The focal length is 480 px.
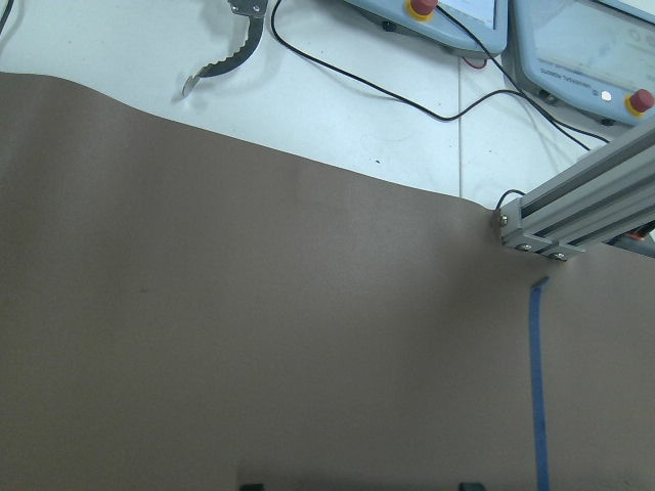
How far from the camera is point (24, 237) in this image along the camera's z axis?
259mm

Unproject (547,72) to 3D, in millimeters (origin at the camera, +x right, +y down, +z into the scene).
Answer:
(273, -220, 592)

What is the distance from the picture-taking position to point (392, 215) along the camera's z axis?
349mm

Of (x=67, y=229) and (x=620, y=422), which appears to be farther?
(x=620, y=422)

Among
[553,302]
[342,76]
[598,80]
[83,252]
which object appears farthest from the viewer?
[598,80]

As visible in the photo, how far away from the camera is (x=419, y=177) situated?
19.96 inches

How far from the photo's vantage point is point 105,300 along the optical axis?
0.861ft

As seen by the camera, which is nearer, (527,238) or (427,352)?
(427,352)

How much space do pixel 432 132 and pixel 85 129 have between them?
365 mm

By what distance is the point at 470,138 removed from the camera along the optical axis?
55.2 centimetres

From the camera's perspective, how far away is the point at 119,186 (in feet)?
0.941

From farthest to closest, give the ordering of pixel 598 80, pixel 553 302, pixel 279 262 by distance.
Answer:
1. pixel 598 80
2. pixel 553 302
3. pixel 279 262

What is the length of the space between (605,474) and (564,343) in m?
0.094

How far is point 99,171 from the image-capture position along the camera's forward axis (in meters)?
0.286

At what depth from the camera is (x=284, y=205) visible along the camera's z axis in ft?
1.054

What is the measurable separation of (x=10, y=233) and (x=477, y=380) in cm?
30.0

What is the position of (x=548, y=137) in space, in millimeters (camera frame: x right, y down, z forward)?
(277, -140, 599)

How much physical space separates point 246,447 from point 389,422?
90 millimetres

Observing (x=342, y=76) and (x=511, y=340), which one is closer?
(x=511, y=340)

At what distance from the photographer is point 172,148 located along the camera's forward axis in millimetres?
307

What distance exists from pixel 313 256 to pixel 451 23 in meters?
0.394

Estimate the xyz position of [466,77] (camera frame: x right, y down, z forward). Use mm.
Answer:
(170, -211, 586)

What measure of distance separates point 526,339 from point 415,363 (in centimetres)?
9.8
